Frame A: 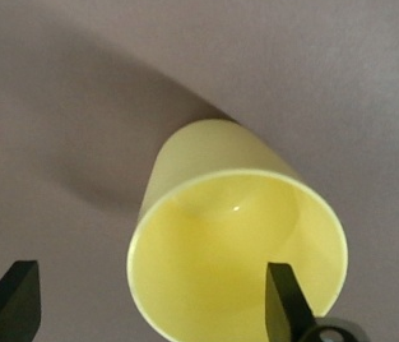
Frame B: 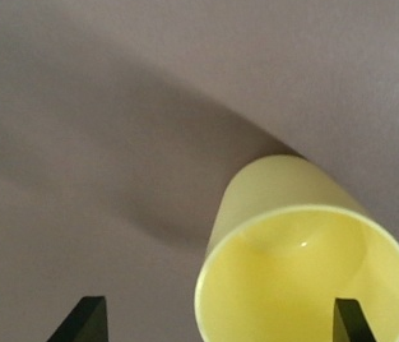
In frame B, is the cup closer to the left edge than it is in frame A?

no

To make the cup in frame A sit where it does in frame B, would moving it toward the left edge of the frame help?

no

